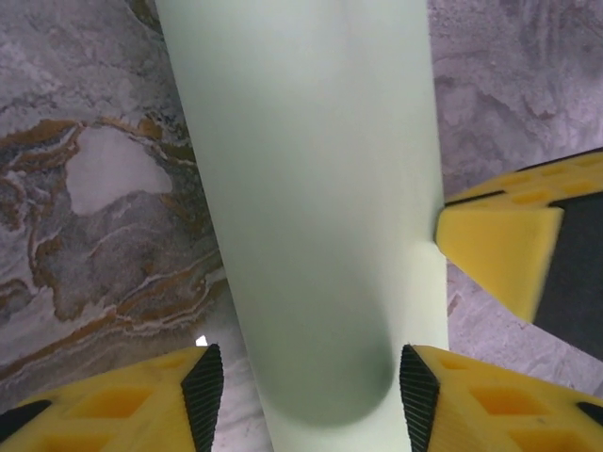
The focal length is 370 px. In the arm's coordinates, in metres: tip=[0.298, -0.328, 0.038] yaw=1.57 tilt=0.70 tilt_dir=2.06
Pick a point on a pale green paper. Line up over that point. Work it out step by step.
Pale green paper: at (308, 103)
Spot straight below the gripper: (311, 365)
Offset right in the image ≈ -0.010 m
Offset up in the image ≈ 0.061 m
Image right, in the arm's axes = (cos(yaw), sin(yaw)) = (cos(1.57), sin(1.57)) = (0.001, 1.000)
Image up, in the arm's axes = (-sin(yaw), cos(yaw)) = (-1.000, 0.001)
Move = offset right * image right + offset up * image up = -0.010 * (0.001, 1.000) + 0.061 * (-1.000, 0.001) = (-0.061, -0.010) m
Target = tip + move = (0.298, -0.328) + (-0.061, -0.010) = (0.237, -0.338) m
Distance to move = sqrt((-0.061)^2 + (-0.010)^2) = 0.062 m
Lined up before moving (within 0.02 m)? 0.062 >= 0.02, so no
